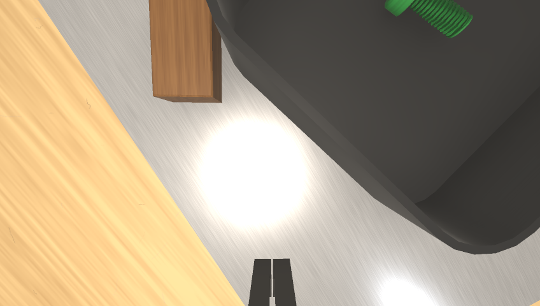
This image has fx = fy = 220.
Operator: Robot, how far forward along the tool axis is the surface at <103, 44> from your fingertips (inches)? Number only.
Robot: 0.7
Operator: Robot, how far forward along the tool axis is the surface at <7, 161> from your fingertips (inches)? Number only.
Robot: 0.7
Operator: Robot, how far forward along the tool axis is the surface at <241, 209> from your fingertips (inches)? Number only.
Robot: 0.9
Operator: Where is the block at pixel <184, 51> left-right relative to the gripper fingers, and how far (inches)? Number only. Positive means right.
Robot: -2.0
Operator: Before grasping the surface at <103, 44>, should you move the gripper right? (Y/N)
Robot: N
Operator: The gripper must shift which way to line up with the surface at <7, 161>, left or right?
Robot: left
